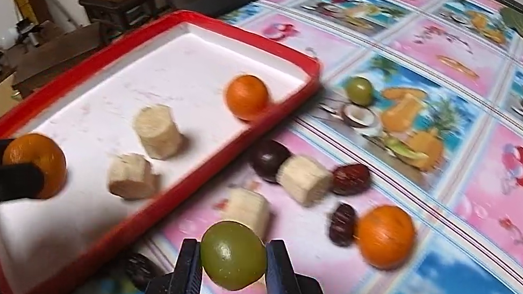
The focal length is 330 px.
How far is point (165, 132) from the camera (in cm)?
22.7
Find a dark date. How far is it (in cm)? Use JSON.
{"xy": [343, 220], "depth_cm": 18.9}
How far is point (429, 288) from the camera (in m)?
0.17
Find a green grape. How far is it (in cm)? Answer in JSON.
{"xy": [232, 251], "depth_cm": 11.3}
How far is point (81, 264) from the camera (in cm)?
17.7
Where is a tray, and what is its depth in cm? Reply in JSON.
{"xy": [41, 246], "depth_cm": 21.3}
